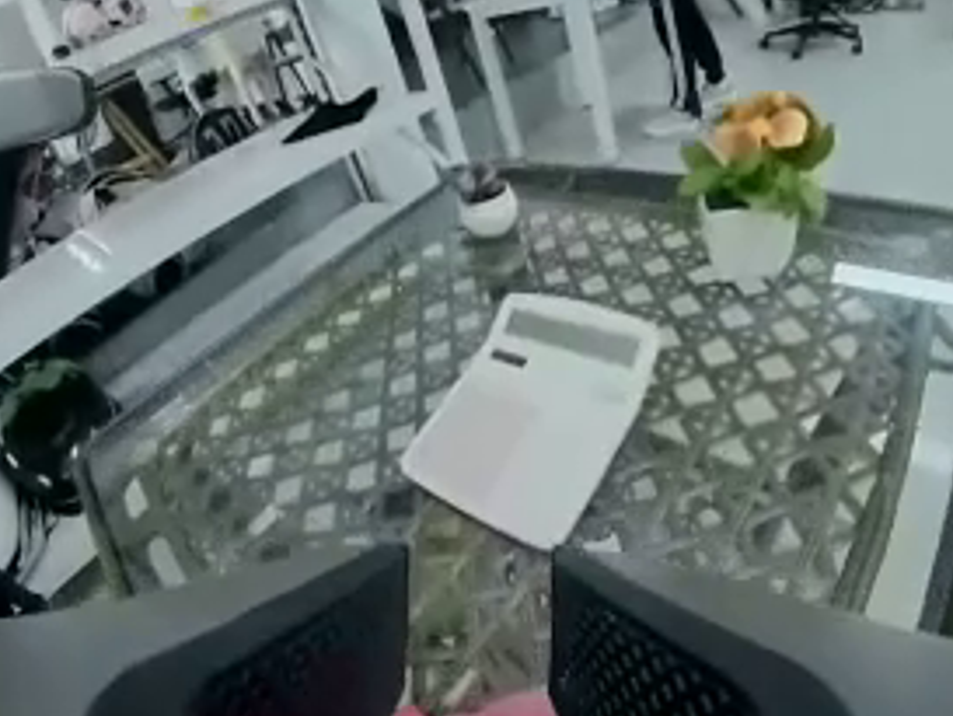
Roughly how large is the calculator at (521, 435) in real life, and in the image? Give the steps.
Physical size ≈ 15.5 cm
Edge pixels: (473, 519), (598, 305)
Size in pixels = √((598 - 473)² + (519 - 305)²) = 248 px
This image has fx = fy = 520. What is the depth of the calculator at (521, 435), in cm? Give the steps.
Distance = focal length · physical size / size in pixels = 520 · 15.5 / 248 = 32.5 cm
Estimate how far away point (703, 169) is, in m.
0.346
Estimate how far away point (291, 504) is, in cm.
35.0
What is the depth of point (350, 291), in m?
0.566
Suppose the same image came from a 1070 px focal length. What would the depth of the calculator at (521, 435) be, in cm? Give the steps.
Distance = focal length · physical size / size in pixels = 1070 · 15.5 / 248 = 66.9 cm
